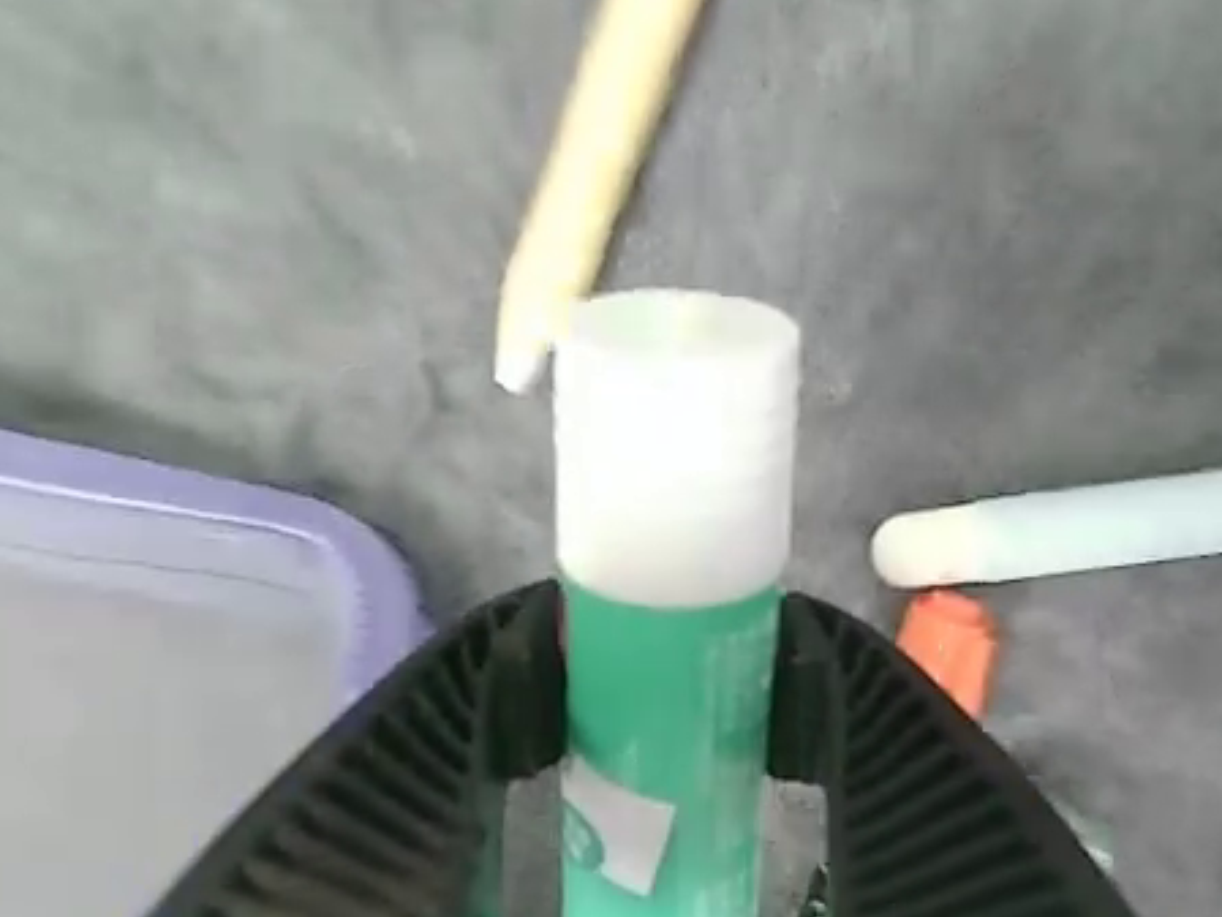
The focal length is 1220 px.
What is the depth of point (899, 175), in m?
0.176
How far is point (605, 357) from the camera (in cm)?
10.1
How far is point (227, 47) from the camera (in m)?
0.172
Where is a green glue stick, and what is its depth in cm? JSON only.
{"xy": [676, 379], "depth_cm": 10.1}
